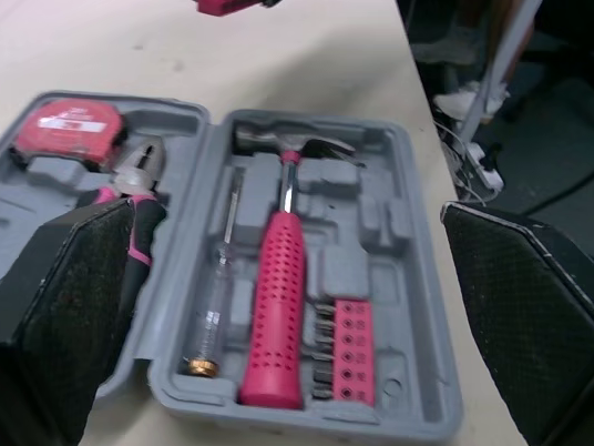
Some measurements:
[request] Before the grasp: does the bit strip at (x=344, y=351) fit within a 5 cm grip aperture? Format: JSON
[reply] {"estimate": true}
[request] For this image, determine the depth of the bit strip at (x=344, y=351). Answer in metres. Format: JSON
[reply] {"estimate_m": 0.176}
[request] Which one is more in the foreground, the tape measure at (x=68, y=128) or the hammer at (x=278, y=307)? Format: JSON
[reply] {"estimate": "hammer"}
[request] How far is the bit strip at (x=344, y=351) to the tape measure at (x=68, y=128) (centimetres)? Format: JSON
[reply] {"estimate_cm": 20.5}
